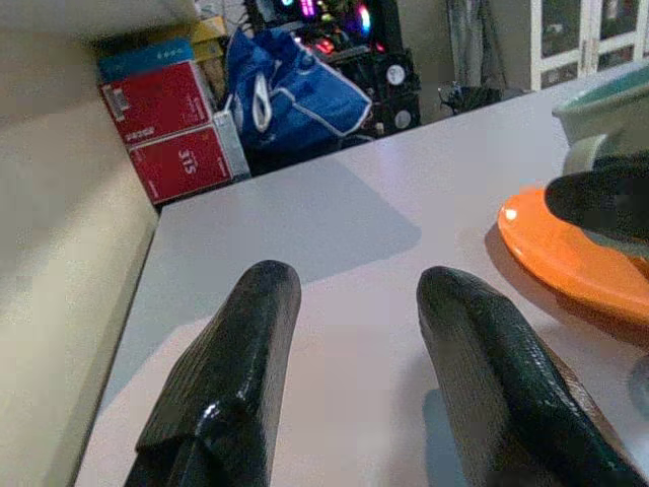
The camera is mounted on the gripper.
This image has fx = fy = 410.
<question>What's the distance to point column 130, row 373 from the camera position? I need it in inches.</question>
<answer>12.9 inches</answer>
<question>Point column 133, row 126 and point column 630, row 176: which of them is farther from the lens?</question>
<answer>point column 133, row 126</answer>
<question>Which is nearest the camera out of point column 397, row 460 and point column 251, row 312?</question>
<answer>point column 251, row 312</answer>
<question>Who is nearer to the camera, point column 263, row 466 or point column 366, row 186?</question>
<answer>point column 263, row 466</answer>
